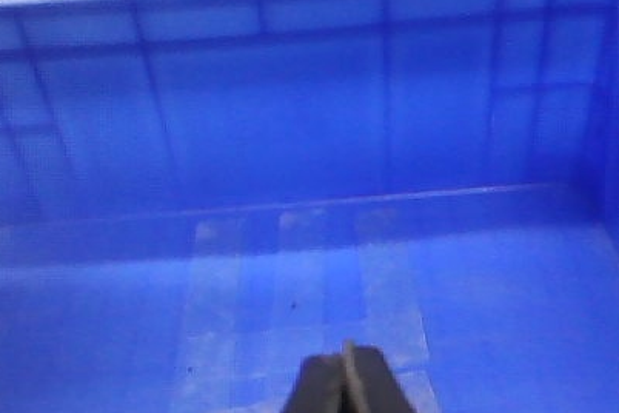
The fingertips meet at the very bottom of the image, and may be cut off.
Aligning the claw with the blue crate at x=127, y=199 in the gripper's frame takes 14.0 cm to the left and 10.4 cm down.
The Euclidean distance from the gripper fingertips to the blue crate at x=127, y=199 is 41.1 cm.
